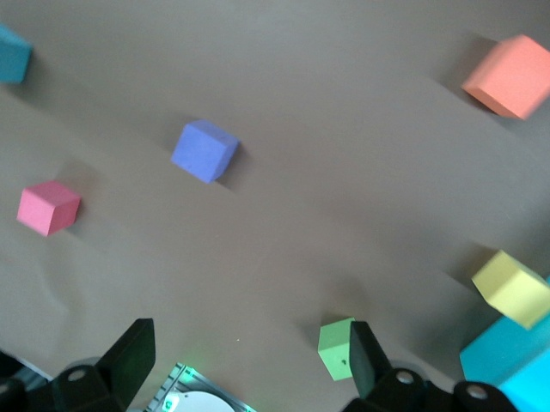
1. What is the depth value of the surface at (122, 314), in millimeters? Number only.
646
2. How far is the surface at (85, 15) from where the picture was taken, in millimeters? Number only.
479
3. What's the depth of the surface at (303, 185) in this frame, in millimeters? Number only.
494
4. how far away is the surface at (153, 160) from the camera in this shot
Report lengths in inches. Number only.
20.9
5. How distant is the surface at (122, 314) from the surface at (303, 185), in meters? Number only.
0.446
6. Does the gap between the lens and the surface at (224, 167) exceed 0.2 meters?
yep
